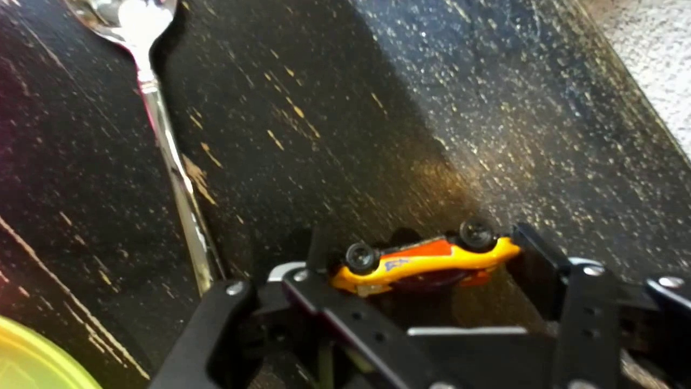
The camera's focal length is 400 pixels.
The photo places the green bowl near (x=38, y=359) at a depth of 14.4 cm.
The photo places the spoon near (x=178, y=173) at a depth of 15.3 cm.
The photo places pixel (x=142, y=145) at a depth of 15.6 cm.
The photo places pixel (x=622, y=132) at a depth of 20.6 cm.
